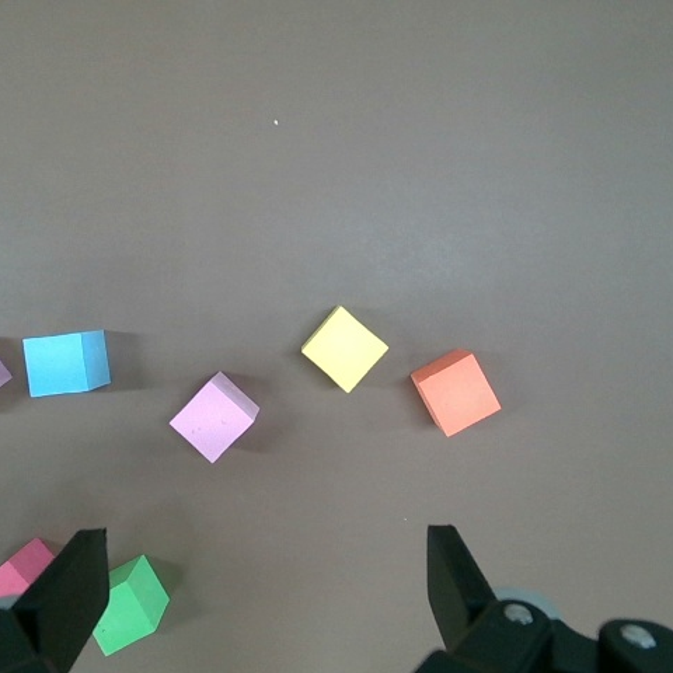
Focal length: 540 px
[request] Which edge of the image, left or right, should be trimmed inward to remove the matte blue cube at (65, 363) while keeping the small red matte foam cube at (454, 389)?
[reply] Left
[request] If the small red matte foam cube at (454, 389) is struck on the side facing toward the matte blue cube at (65, 363), which way does it get knocked from the camera's view, right or left?
[reply] Right
